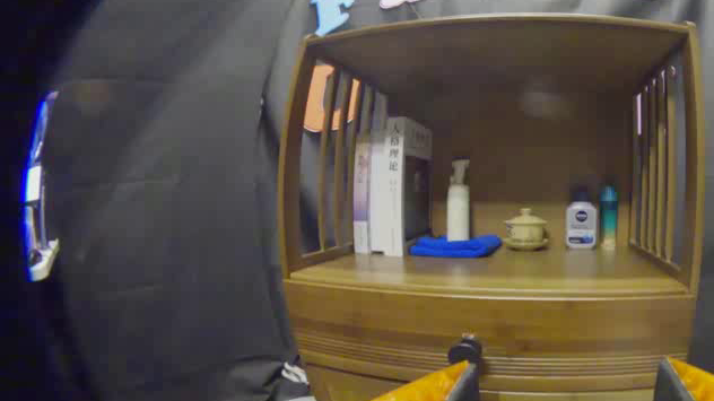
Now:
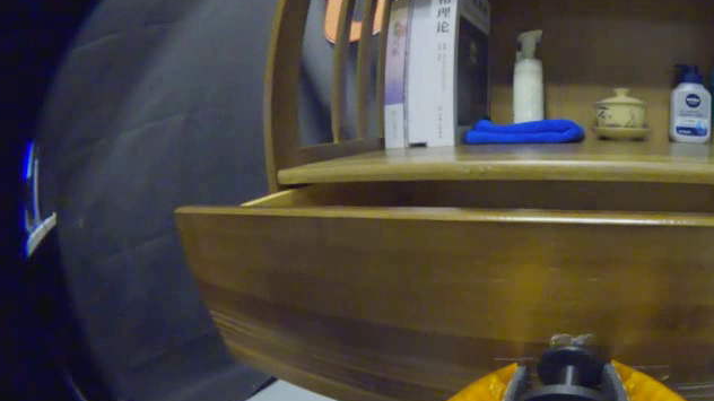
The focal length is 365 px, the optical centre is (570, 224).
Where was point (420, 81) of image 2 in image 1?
[378, 205]
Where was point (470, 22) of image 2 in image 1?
[414, 156]
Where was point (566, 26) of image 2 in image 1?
[488, 152]
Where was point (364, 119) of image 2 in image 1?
[340, 227]
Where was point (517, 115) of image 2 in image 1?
[449, 231]
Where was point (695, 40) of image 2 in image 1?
[589, 160]
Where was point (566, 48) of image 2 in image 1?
[493, 165]
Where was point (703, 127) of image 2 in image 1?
[590, 236]
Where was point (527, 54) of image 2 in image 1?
[457, 180]
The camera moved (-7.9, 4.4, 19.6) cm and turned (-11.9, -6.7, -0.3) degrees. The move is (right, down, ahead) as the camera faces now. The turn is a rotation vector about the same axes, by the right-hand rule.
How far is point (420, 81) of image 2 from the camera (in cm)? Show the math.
Same point in image 1: (378, 205)
Lens distortion: too large to triangulate
Depth by eye ≈ 39.3 cm
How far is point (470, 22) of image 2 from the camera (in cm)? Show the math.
Same point in image 1: (414, 156)
Lens distortion: too large to triangulate
Depth by eye ≈ 41.4 cm
